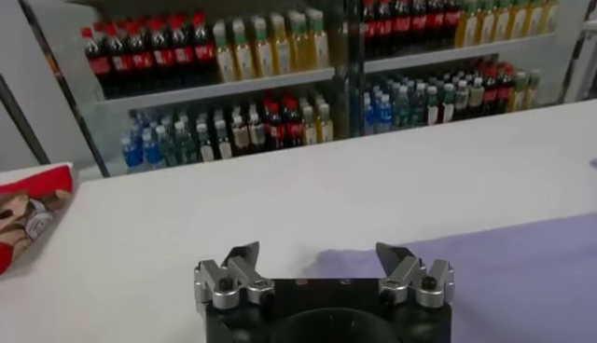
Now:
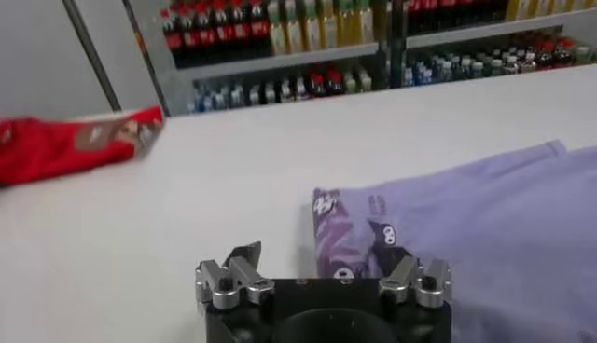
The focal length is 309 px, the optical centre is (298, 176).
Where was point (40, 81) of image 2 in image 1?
out of view
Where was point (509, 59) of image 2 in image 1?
[460, 83]
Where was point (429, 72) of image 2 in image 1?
[386, 97]
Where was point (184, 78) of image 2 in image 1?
[115, 109]
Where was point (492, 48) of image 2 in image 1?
[442, 72]
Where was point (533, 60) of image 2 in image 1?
[481, 84]
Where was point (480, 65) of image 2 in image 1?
[434, 90]
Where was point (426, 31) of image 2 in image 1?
[382, 56]
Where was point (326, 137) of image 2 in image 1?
[310, 212]
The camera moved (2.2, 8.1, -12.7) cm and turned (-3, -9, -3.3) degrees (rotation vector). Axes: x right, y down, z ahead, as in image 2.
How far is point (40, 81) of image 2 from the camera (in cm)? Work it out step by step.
In image 1: out of view, so can't triangulate
Depth by eye ≈ 190.4 cm
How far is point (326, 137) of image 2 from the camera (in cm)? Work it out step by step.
In image 1: (310, 212)
Lens distortion: small
Without the rotation = (310, 212) rotated by (3, 9, 3.3) degrees = (357, 198)
Parallax in y = 198 - 137 = 61 px
Pixels from centre = 198 - 176 = 22 px
Depth = (focal length × move down - pixels from centre × move ahead) / parallax = (309 × 8.1 - 22 × (-12.7)) / 61 = (2502.9 - (-279.4)) / 61 = 2782.3 / 61 = 45.6 cm
